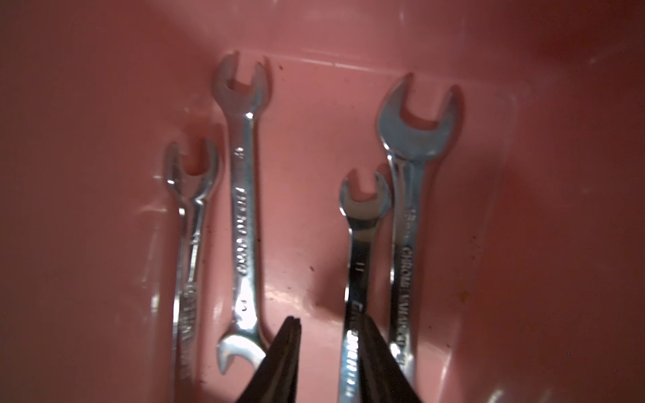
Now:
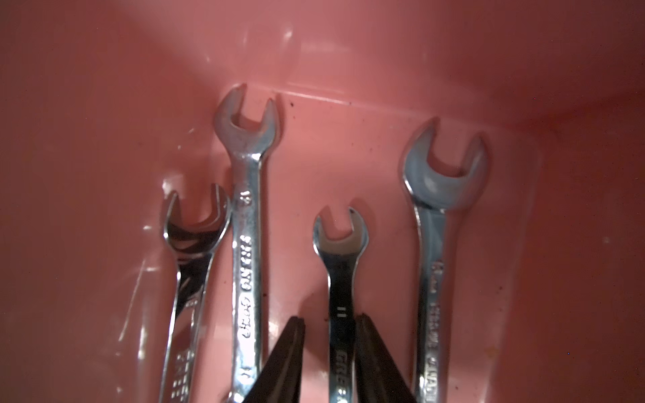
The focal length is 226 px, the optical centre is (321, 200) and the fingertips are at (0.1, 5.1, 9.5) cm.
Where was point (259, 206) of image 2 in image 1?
[252, 161]
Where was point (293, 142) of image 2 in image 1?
[282, 103]
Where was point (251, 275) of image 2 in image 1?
[246, 222]
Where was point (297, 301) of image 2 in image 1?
[290, 246]
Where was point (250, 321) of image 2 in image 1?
[247, 260]
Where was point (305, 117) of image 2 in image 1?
[292, 79]
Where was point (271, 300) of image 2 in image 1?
[265, 244]
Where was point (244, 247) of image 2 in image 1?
[240, 196]
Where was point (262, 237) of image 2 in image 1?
[256, 188]
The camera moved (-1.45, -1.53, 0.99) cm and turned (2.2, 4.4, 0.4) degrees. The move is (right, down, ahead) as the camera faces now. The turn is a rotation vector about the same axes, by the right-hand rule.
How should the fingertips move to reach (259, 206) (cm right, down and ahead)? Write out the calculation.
In image 1: (252, 161)
Lens distortion: small
With the camera's turn undone = (252, 161) rotated by (-2.2, -4.4, -0.4) degrees = (233, 170)
Disparity in y = 170 − 206 = -36 px
Pixels from centre = 170 − 200 = -30 px
Depth = (focal length × move down − pixels from centre × move ahead) ÷ disparity = (226 × (-1.53) − (-30) × 0.99) ÷ (-36) = (-345.78 − (-29.7)) ÷ (-36) = -316.08 ÷ (-36) = 8.8 cm
Right of the camera = (x − centre x) × depth ÷ focal length = (259 − 321) × 8.8 ÷ 226 = -2.4 cm
Down from the camera = (y − centre y) × depth ÷ focal length = (206 − 200) × 8.8 ÷ 226 = 0.2 cm
Offset = (right, down, depth) − fingertips = (-2.4, 0.2, 8.8) − (0.1, 5.1, 9.5) = (-2.5, -4.9, -0.7) cm
Between the fingers? no
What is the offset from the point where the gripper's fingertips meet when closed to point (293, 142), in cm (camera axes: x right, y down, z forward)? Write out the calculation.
In image 1: (282, 103)
Lens distortion: small, but non-square pixels can throw off triangulation
Depth by eye ≈ 9.4 cm
Right of the camera = (x − centre x) × depth ÷ focal length = (293 − 321) × 9.4 ÷ 226 = -1.2 cm
Down from the camera = (y − centre y) × depth ÷ focal length = (142 − 200) × 9.4 ÷ 226 = -2.4 cm
Offset = (right, down, depth) − fingertips = (-1.2, -2.4, 9.4) − (0.1, 5.1, 9.5) = (-1.3, -7.5, -0.1) cm
Between the fingers? no
